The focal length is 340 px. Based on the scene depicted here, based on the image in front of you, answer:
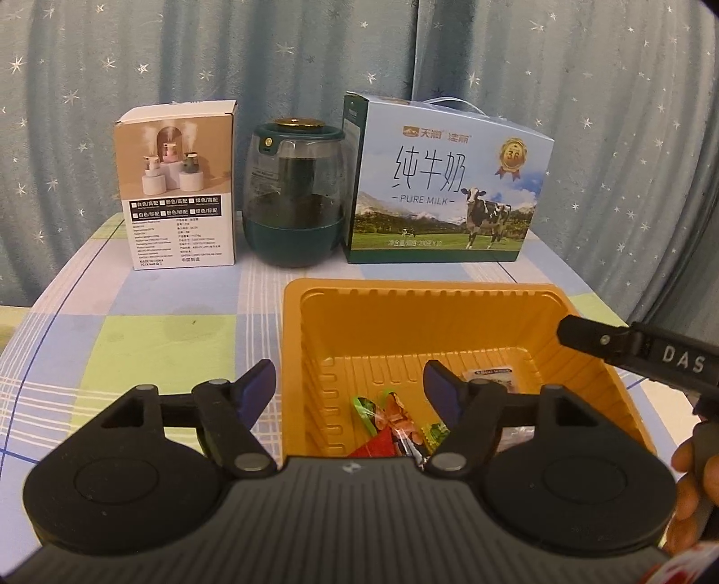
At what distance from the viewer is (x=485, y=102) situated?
50.4cm

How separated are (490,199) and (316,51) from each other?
0.369 m

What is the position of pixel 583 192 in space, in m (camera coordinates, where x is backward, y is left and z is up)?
(-0.648, -0.564, 0.224)

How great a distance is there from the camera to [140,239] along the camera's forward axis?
335mm

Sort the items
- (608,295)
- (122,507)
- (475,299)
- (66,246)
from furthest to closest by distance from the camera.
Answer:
(608,295), (66,246), (475,299), (122,507)

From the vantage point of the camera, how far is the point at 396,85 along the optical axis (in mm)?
436

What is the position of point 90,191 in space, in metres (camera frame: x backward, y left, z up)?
(-0.487, 0.503, 0.181)

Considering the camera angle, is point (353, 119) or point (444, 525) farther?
point (353, 119)

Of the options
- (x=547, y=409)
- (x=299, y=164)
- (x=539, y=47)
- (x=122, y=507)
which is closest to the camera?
(x=122, y=507)

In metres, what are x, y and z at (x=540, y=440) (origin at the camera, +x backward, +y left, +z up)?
(-0.060, -0.042, -0.035)

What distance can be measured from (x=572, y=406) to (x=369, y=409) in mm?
176

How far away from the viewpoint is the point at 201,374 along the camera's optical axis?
0.845 ft

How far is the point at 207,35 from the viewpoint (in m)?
0.379

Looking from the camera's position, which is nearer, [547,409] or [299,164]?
[547,409]

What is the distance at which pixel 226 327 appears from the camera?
0.306 metres

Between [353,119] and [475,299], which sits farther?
[353,119]

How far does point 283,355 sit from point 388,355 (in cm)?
12.0

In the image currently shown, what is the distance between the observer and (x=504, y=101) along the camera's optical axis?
0.526 m

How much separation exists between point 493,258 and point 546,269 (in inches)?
4.24

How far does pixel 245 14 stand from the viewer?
381mm

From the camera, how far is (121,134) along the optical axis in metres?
0.262

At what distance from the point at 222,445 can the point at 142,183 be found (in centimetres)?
34.0

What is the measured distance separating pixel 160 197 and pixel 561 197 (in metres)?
0.796
